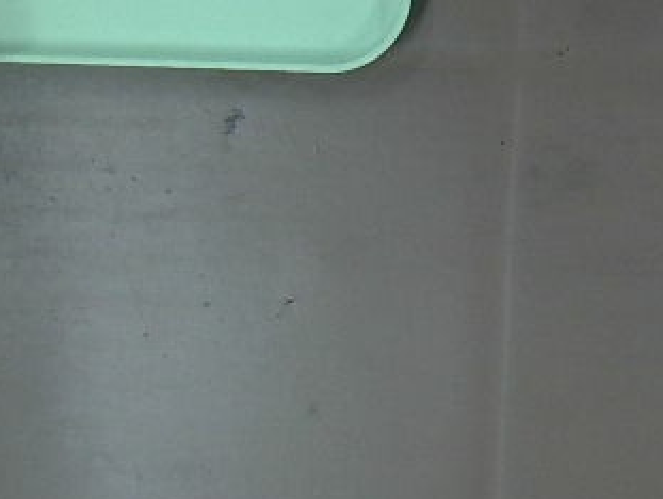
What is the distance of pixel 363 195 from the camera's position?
0.436m

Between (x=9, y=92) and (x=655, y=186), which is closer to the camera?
(x=655, y=186)

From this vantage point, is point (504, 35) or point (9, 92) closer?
point (504, 35)

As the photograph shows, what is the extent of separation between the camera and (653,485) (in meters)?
0.440

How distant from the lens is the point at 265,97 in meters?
0.434

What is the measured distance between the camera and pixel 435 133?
1.399 feet

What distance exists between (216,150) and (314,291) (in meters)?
0.074

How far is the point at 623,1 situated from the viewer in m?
0.406

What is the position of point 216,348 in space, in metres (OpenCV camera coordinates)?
(-0.051, 0.045, 0.458)

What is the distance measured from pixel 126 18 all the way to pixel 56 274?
0.383 ft

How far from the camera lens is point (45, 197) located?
457mm

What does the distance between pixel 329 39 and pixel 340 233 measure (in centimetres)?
8.3

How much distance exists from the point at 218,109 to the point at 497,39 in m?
0.123

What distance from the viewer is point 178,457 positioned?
0.470 metres

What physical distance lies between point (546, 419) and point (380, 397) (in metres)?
0.077

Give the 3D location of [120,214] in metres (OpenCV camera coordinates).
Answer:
(-0.091, -0.015, 0.453)

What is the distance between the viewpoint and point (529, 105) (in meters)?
0.418

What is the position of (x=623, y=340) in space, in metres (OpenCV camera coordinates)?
(0.130, 0.040, 0.430)

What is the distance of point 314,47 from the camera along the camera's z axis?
42.6 centimetres

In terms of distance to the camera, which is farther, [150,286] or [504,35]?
[150,286]

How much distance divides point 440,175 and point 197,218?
0.355ft
